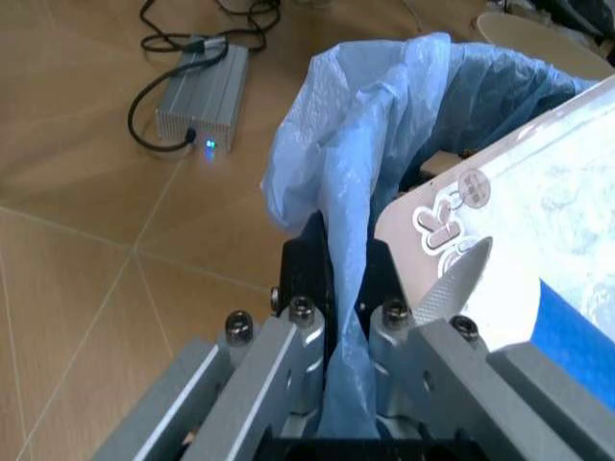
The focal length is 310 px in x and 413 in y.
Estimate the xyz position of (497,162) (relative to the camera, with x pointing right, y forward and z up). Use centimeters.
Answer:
(8.2, 13.2, 2.2)

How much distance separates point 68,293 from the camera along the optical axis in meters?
0.392

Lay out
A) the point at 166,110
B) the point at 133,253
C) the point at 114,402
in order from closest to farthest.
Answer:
the point at 114,402 < the point at 133,253 < the point at 166,110

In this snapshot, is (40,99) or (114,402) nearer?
(114,402)

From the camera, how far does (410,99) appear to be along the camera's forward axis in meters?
0.127

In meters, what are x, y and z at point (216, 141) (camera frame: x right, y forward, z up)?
(-0.165, 0.573, 0.125)

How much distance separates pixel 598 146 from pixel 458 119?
0.056 metres

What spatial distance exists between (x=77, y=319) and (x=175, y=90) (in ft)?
1.145

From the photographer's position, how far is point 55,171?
19.21 inches

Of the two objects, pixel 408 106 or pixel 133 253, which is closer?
pixel 408 106

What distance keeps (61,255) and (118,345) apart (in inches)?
5.44

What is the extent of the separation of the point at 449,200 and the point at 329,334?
70 millimetres

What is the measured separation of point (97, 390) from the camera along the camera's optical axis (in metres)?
0.343

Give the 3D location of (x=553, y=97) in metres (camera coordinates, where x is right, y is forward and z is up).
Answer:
(0.120, 0.150, 0.049)

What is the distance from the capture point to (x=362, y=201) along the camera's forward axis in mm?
105

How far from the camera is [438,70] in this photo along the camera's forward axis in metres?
0.128

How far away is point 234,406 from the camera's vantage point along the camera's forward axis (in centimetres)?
6.5

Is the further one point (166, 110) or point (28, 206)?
point (166, 110)

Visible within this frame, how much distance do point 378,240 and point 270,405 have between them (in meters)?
0.062

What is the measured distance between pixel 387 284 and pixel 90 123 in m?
0.641

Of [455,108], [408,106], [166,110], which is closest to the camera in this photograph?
[408,106]

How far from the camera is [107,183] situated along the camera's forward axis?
0.494 metres

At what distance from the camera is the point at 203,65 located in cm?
64.3
